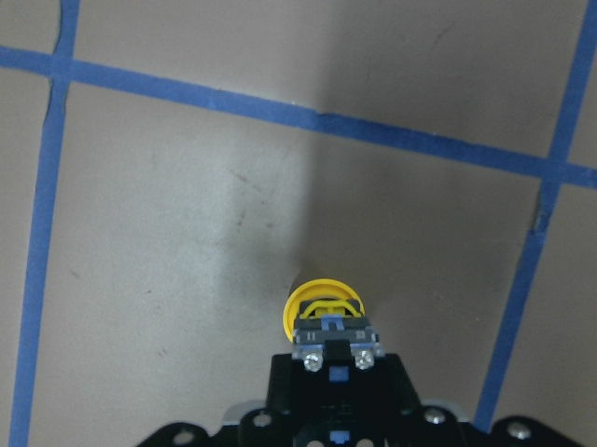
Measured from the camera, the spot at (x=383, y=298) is 22.3 centimetres away.
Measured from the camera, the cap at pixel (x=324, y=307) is 17.8 centimetres away.
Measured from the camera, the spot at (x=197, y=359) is 22.6 centimetres away.
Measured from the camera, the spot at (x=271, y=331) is 22.4 centimetres away.
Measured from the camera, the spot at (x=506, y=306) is 22.5 centimetres away.
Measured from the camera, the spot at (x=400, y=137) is 21.1 centimetres away.
